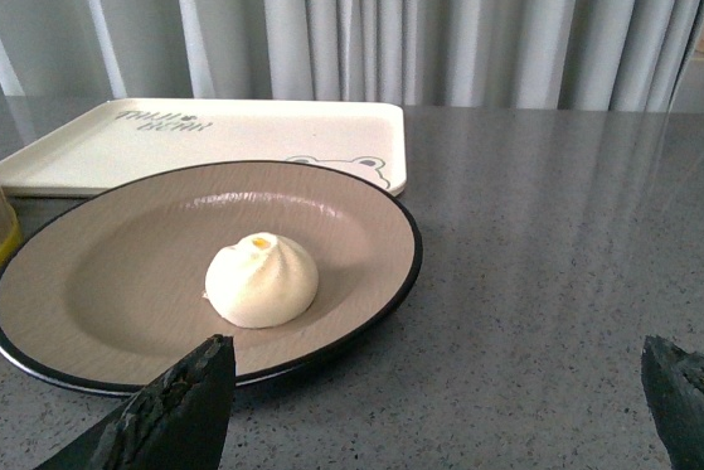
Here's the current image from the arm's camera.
- right shift needed to reach the plate located at (x=97, y=306)? Return a boolean.
= false
- How far forward along the gripper's pointing direction does the plate located at (x=97, y=306) sit relative to the gripper's fingertips (inches)? Number only.
= 5.3
